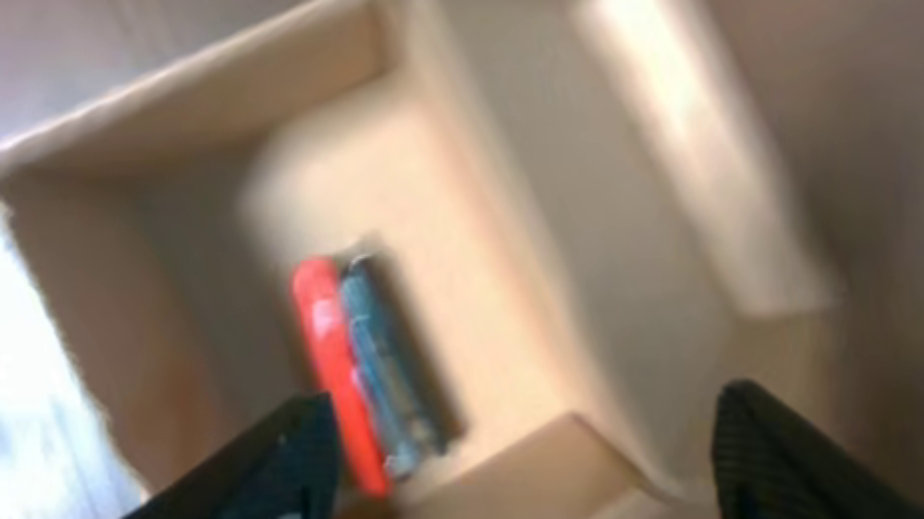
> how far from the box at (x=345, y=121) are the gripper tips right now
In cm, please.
23.8
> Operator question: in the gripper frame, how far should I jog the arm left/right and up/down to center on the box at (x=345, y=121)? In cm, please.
8.3 left, 2.2 down
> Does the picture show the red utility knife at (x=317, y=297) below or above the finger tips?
above
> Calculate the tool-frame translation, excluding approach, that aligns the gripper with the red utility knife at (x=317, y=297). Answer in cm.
9.3 left, 9.2 down
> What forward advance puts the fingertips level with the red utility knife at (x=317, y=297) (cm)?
17.9
